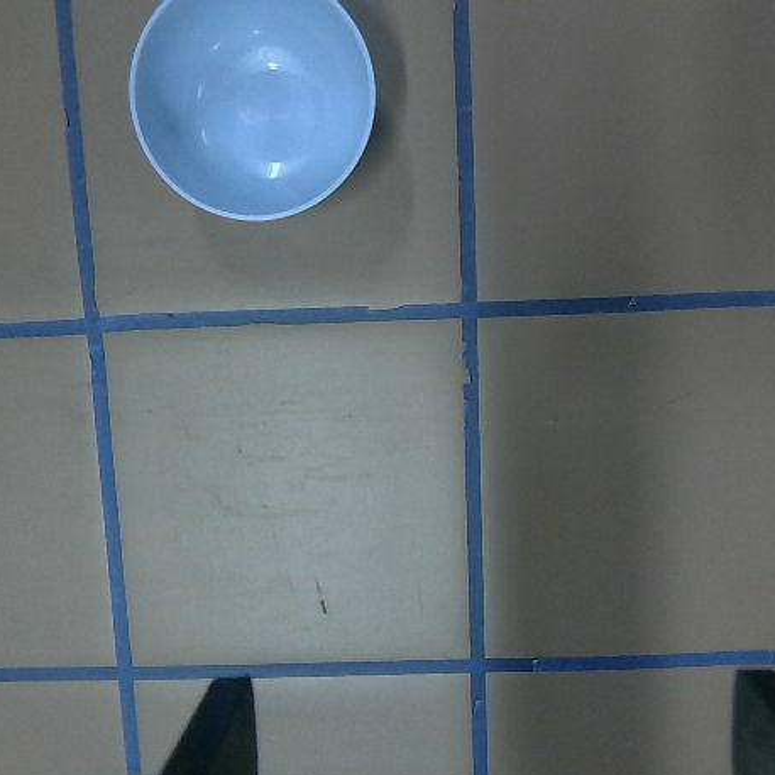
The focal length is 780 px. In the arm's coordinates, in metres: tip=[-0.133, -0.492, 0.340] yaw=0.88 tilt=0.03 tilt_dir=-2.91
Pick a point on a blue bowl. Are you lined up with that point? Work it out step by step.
Blue bowl: at (251, 92)
Where the gripper would land: (461, 444)
Offset right in the picture ~ -0.123 m
Offset up in the picture ~ 0.219 m
Picture right, in the arm's axes = (cos(yaw), sin(yaw)) = (cos(0.88), sin(0.88)) = (0.637, 0.771)
Picture up, in the arm's axes = (-sin(yaw), cos(yaw)) = (-0.771, 0.637)
Move = offset right * picture right + offset up * picture up = -0.123 * (0.637, 0.771) + 0.219 * (-0.771, 0.637) = (-0.247, 0.045) m
Target = tip + move = (-0.133, -0.492) + (-0.247, 0.045) = (-0.380, -0.447) m
Length of the move = sqrt((-0.247)**2 + 0.045**2) = 0.251 m
Lined up (within 0.02 m)? 0.251 >= 0.02, so no
